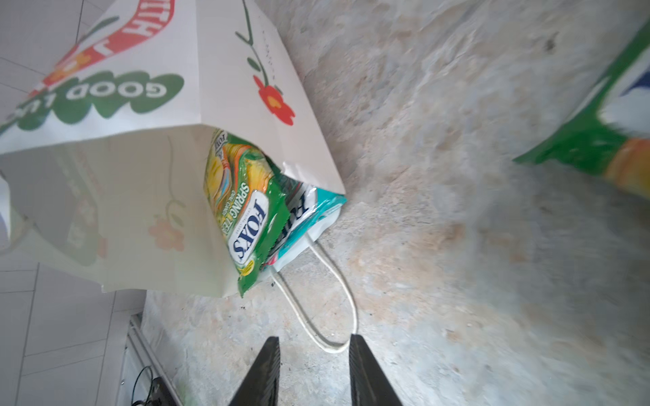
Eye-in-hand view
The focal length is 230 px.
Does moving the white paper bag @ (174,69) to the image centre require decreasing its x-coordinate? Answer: no
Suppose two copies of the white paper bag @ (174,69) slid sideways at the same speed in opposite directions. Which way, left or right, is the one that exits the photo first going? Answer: left
